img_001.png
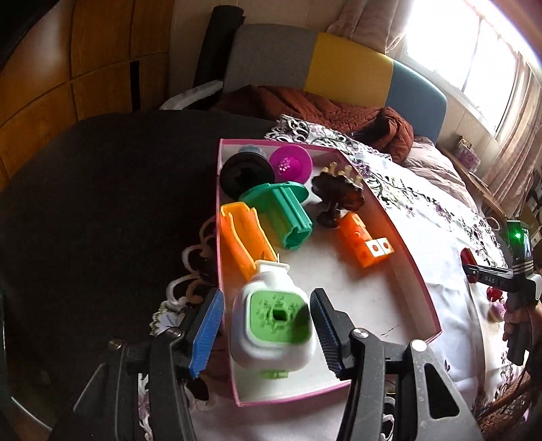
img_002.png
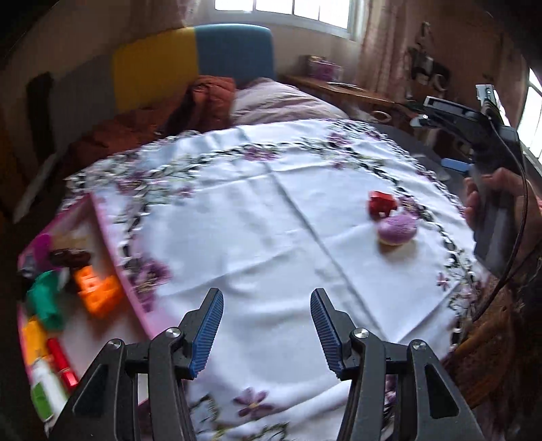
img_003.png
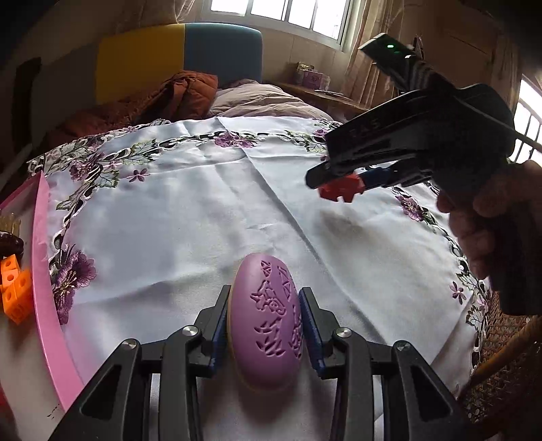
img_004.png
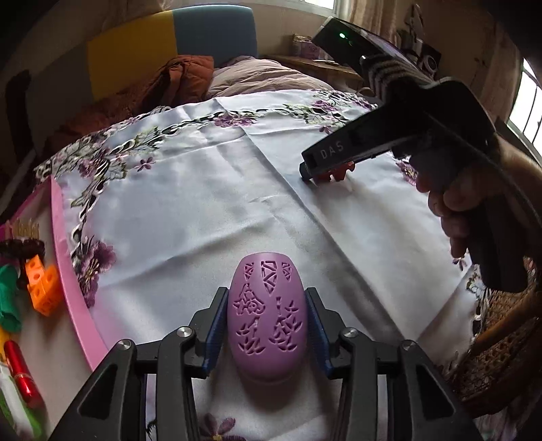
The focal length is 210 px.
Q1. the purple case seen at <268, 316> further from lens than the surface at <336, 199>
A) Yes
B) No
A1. B) No

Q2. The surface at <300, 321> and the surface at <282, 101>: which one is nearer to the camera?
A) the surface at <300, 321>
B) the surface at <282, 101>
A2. A) the surface at <300, 321>

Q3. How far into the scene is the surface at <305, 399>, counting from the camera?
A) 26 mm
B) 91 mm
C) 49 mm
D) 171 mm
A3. B) 91 mm

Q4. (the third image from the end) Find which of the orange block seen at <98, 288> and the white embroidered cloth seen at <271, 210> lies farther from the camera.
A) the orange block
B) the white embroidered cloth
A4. B) the white embroidered cloth

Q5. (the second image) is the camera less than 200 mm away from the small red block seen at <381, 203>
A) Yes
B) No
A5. B) No

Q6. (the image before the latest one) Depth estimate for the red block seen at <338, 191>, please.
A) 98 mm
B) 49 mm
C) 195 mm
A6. C) 195 mm

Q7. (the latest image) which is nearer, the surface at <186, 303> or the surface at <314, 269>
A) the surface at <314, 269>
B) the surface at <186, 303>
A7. B) the surface at <186, 303>

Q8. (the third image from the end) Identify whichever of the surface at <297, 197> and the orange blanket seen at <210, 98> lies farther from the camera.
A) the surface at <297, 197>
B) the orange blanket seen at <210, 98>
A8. B) the orange blanket seen at <210, 98>

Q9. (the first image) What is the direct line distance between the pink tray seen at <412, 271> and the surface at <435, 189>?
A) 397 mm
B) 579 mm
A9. A) 397 mm

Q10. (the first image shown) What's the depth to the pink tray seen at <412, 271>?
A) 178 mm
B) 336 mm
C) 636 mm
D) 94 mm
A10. A) 178 mm

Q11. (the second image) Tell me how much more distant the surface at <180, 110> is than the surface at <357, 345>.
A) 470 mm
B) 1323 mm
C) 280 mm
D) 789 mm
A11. A) 470 mm

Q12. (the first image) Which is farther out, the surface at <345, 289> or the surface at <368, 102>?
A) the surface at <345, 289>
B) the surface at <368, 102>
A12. B) the surface at <368, 102>

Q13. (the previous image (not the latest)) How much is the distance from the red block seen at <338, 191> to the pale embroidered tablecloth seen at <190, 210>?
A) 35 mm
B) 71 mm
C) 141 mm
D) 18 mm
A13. C) 141 mm

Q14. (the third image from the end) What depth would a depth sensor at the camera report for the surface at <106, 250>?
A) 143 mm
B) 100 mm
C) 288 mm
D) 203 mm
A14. D) 203 mm

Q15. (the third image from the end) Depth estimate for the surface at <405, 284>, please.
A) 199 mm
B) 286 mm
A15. A) 199 mm

